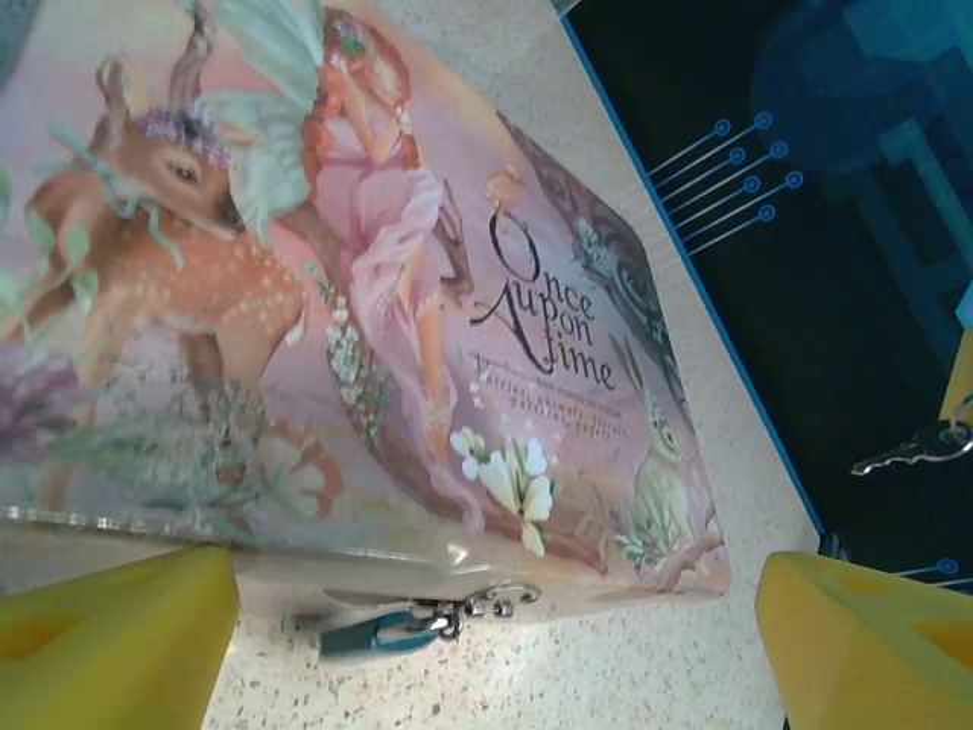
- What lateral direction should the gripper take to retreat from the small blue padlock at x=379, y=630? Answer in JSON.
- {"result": "right"}
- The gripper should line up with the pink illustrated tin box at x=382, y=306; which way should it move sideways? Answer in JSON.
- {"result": "left"}
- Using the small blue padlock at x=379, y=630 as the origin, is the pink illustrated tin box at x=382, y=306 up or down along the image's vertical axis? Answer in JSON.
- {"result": "up"}
